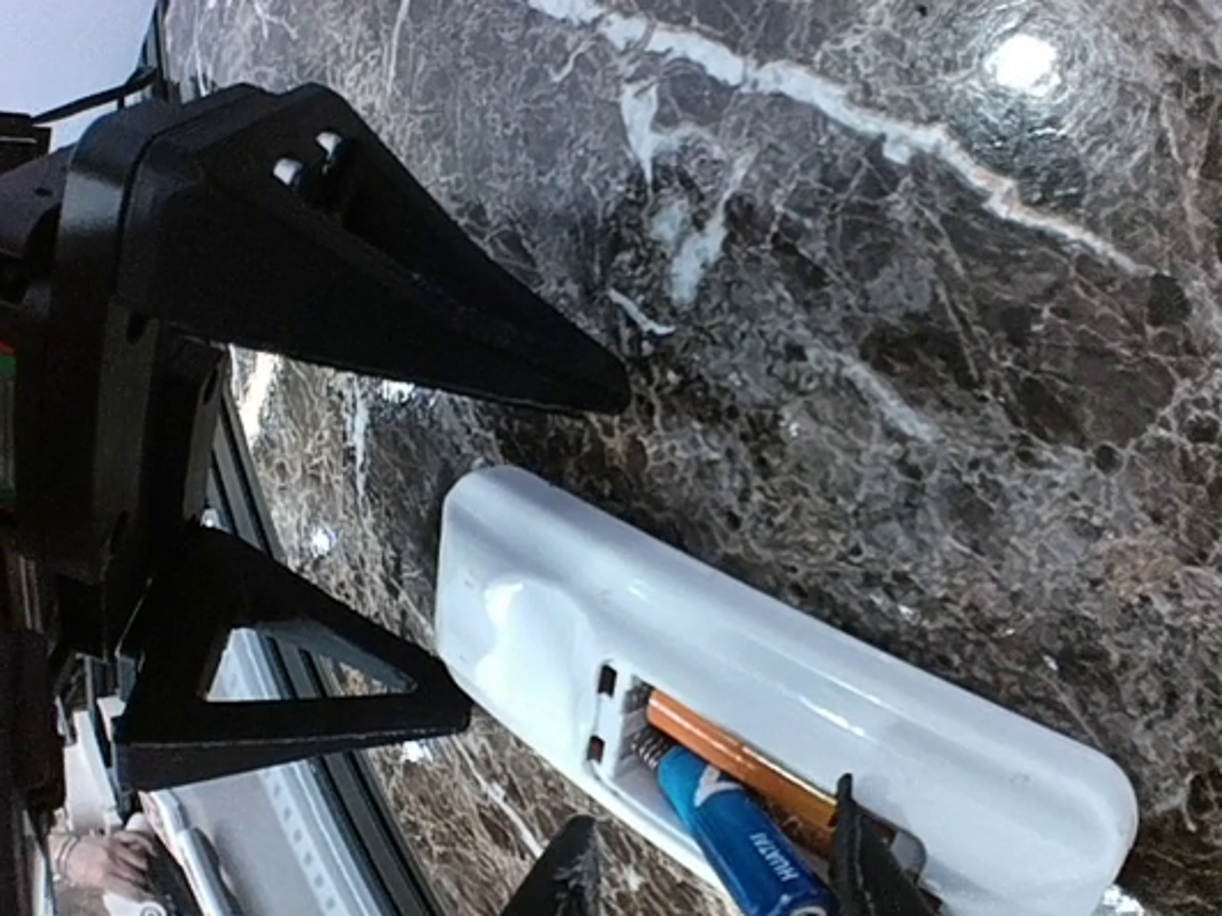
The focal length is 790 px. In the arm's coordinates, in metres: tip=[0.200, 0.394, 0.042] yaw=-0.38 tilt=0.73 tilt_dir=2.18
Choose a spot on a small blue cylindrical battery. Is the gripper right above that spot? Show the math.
Small blue cylindrical battery: at (788, 905)
Where the gripper would land: (735, 835)
Error right in the picture ≈ 0.011 m
Error up in the picture ≈ -0.004 m
Picture right, in the arm's axes = (cos(yaw), sin(yaw)) = (cos(-0.38), sin(-0.38)) = (0.929, -0.371)
Picture up, in the arm's axes = (-sin(yaw), cos(yaw)) = (0.371, 0.929)
Move = error right × picture right + error up × picture up = 0.011 × (0.929, -0.371) + (-0.004) × (0.371, 0.929) = (0.009, -0.008) m
Target = tip + move = (0.200, 0.394) + (0.009, -0.008) = (0.209, 0.386) m
Length of the move = √(0.009² + (-0.008)²) = 0.012 m
Lined up (within 0.02 m)? 0.012 < 0.02, so yes
